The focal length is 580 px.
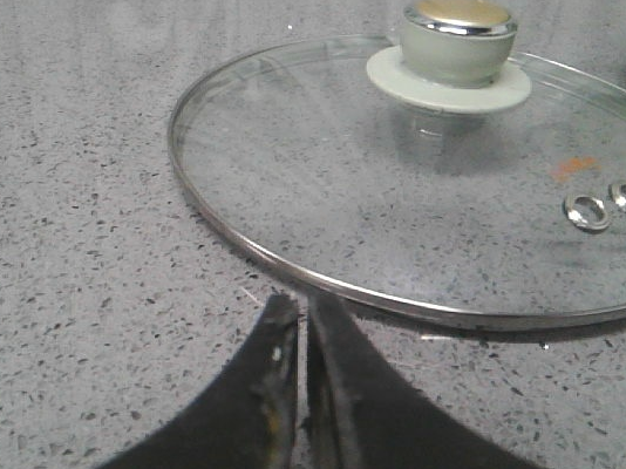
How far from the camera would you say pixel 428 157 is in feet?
0.870

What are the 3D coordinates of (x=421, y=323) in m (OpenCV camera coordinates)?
(0.034, 0.027, 0.184)

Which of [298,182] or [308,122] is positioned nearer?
[298,182]

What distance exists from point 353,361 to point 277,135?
0.203m

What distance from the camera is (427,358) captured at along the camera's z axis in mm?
173

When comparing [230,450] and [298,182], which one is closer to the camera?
[230,450]

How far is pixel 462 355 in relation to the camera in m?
0.174

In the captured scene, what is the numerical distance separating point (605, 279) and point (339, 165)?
0.368 ft

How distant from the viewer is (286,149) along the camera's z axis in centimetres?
26.4

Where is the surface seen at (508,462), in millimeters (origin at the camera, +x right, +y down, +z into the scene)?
(20, 23, 62)

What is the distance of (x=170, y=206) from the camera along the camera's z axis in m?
0.224

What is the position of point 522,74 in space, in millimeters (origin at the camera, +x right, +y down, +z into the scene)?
(92, -70, 253)

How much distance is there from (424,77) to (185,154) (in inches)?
4.30

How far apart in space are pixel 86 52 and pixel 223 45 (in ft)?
0.275

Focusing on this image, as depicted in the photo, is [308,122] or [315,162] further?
[308,122]

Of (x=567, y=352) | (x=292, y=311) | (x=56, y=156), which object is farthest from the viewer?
(x=56, y=156)

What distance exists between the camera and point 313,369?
10.1 centimetres

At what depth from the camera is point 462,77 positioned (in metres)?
0.232

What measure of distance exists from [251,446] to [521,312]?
0.144 meters

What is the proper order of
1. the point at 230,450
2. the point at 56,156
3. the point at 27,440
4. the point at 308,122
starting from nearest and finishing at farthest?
1. the point at 230,450
2. the point at 27,440
3. the point at 56,156
4. the point at 308,122

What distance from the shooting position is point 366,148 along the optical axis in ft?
0.882

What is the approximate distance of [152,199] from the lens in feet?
0.744

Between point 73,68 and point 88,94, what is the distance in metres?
0.038
